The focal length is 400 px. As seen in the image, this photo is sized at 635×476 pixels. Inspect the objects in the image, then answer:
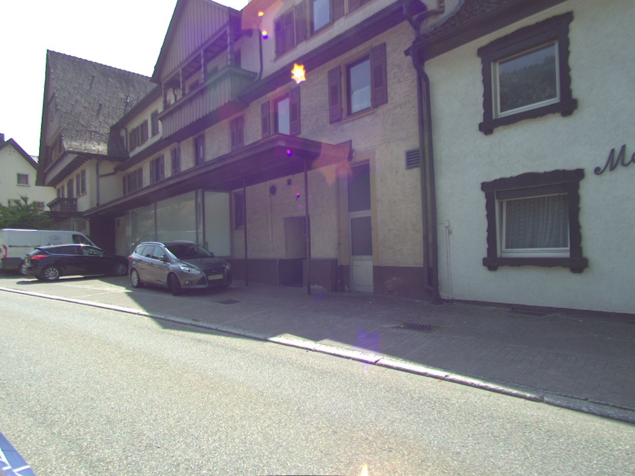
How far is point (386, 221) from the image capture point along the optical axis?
9760 mm

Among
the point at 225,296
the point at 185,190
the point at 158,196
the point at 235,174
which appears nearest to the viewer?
the point at 225,296

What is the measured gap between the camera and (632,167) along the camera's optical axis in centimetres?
633

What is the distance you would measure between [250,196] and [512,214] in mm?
8800

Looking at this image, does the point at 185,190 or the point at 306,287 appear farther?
the point at 185,190

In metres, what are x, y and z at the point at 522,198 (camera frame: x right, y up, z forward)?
(4.01, 0.75, 7.91)

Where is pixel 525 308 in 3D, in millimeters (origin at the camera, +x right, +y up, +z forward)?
(3858, -1280, 7515)

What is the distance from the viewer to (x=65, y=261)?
15768 mm

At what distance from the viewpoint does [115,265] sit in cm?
1721

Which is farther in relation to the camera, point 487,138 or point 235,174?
point 235,174

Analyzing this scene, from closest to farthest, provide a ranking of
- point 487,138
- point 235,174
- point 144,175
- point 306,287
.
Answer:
1. point 487,138
2. point 306,287
3. point 235,174
4. point 144,175

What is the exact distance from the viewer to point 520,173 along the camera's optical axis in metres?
7.48

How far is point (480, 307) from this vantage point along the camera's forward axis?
26.1 ft

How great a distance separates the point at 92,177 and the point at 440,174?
74.5 ft

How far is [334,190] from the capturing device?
1104 cm

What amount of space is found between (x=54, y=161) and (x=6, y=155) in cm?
1330

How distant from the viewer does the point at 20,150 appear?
132 feet

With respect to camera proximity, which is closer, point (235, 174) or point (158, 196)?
point (235, 174)

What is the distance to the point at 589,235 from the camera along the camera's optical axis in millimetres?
6754

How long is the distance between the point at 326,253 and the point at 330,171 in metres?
2.25

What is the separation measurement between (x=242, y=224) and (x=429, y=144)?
8230 mm

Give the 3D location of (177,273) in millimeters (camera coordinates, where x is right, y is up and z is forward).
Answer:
(-3867, -943, 10844)

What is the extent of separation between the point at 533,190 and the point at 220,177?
8.72 meters
